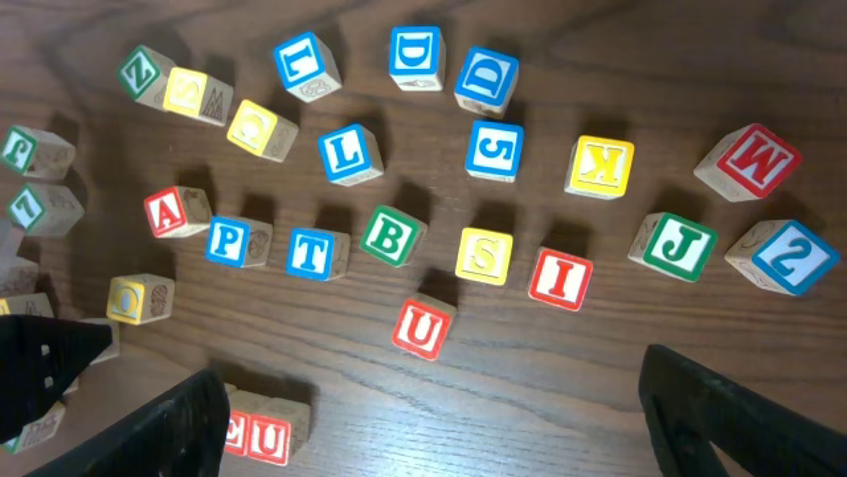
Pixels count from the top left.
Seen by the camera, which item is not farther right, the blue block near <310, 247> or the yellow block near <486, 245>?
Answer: the blue block
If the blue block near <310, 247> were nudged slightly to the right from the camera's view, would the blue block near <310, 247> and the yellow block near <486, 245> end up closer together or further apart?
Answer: closer together
